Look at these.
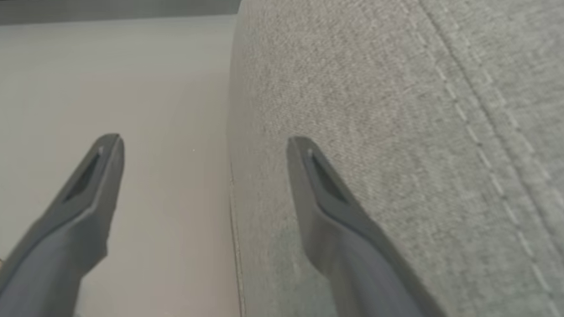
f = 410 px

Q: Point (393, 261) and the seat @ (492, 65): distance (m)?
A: About 0.060 metres.
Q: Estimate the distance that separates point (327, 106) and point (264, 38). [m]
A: About 0.068 metres.
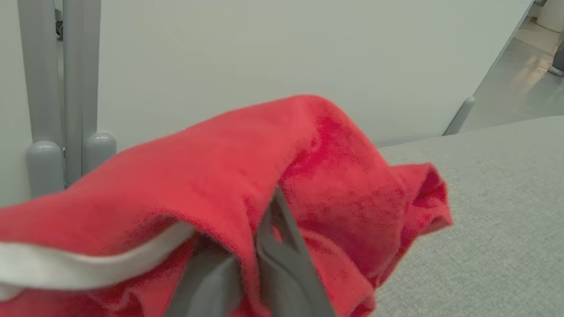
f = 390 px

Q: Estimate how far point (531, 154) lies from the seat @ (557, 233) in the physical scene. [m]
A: About 0.178 metres.
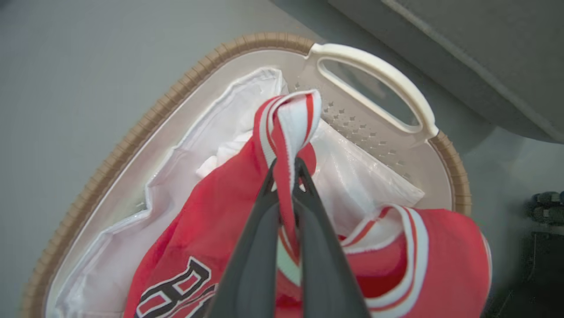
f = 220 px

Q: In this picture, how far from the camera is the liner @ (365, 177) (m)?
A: About 0.219 metres.
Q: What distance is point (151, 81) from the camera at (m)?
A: About 0.293 metres.
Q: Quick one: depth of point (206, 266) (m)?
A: About 0.149 metres.
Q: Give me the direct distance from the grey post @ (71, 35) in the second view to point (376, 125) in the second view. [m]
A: About 0.644 metres.
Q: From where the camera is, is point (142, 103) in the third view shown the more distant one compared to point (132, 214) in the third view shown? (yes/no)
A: Yes.
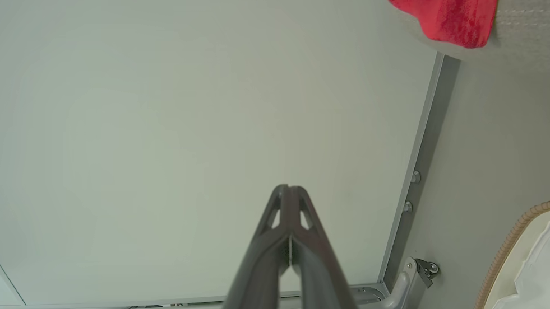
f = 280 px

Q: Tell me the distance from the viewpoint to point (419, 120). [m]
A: About 0.679 metres.
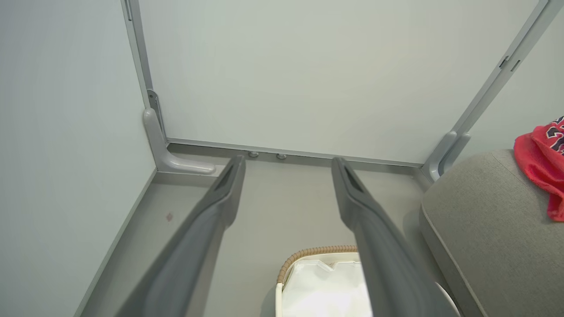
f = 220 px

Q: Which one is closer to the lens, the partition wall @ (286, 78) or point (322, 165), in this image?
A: The partition wall @ (286, 78).
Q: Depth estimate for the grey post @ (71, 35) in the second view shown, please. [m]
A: About 0.382 metres.
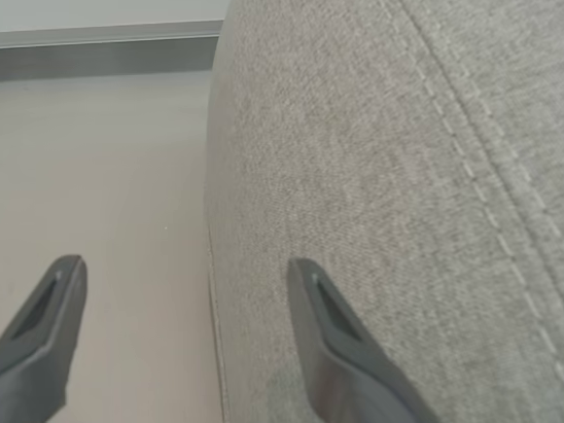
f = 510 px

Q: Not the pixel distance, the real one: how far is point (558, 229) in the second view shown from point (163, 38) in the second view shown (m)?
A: About 0.435 metres.
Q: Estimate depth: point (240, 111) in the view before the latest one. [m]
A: About 0.633 metres.
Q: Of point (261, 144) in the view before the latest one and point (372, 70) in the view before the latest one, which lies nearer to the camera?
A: Point (372, 70) in the view before the latest one.
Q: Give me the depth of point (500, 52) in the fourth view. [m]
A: About 0.209 metres.
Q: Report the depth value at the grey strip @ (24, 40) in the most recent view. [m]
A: About 0.525 metres.
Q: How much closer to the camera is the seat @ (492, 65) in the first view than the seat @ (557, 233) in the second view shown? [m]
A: 0.231 metres.
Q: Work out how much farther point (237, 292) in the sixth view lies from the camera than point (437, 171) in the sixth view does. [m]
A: About 0.076 metres.
